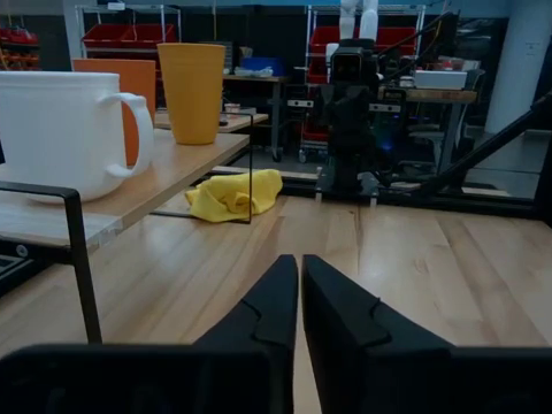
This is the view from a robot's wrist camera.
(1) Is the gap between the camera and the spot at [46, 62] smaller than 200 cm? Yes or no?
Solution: no
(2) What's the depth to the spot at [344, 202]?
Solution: Around 74.8 cm.
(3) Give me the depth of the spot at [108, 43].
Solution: The camera is 422.3 cm from the spot at [108, 43].
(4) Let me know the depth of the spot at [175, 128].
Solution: About 50.3 cm from the camera.
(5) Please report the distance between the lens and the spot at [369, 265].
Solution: The spot at [369, 265] sits about 51.4 cm away.
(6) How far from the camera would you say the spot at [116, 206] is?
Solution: Roughly 27.4 cm from the viewpoint.
